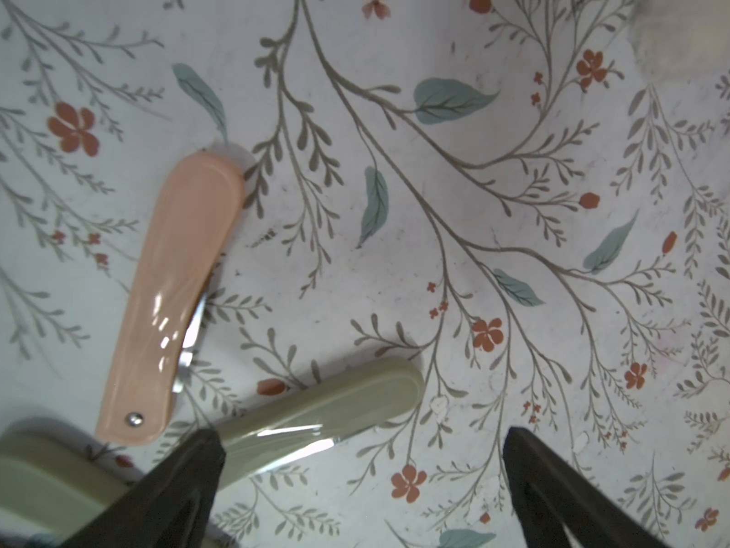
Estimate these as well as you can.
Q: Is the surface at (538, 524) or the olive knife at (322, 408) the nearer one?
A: surface at (538, 524)
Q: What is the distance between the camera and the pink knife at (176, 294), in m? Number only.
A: 0.103
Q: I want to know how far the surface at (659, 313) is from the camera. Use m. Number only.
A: 0.142
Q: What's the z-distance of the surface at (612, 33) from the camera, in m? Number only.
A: 0.113
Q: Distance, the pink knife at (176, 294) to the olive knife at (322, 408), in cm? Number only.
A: 6.6
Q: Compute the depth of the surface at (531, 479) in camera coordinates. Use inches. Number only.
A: 3.2
